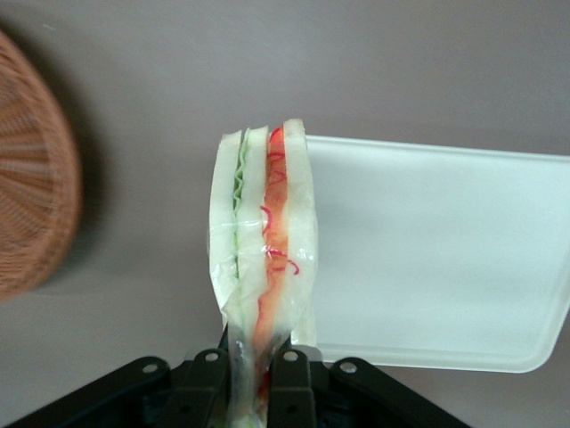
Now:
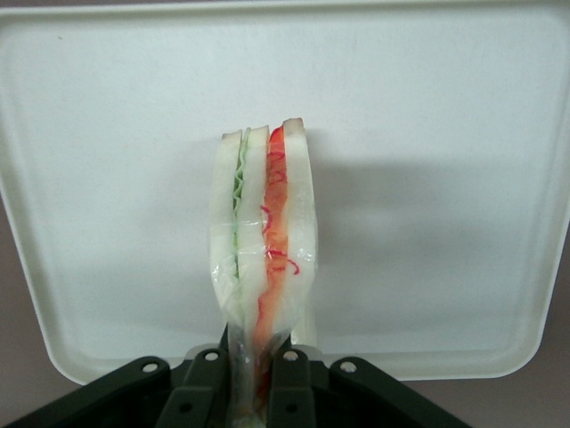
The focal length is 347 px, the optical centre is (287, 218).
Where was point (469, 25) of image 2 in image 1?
[539, 167]
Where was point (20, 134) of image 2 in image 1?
hidden
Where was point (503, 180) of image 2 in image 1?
[543, 253]
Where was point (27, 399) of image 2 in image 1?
hidden
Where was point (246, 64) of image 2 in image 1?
[407, 173]
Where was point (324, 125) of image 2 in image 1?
[445, 212]
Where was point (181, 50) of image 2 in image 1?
[371, 161]
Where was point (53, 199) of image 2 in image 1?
hidden
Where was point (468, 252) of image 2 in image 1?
[515, 293]
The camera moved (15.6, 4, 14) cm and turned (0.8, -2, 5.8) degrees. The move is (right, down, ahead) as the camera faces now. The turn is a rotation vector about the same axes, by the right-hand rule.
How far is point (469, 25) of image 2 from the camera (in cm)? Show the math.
Same point in image 1: (539, 167)
Lens distortion: small
Corrected for the turn = (539, 167) rotated by (-0.8, 2, -5.8) degrees = (551, 144)
Shift in y = 144 - 25 = 119 px
Pixels from centre = 144 - 218 = -74 px
Depth = (focal length * move down - pixels from centre * move ahead) / shift = (347 * 4 - (-74) * 14) / 119 = (1388 - (-1036)) / 119 = 2424 / 119 = 20.4 cm
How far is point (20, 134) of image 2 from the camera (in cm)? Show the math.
Same point in image 1: hidden, so can't triangulate
Estimated depth: about 22.2 cm
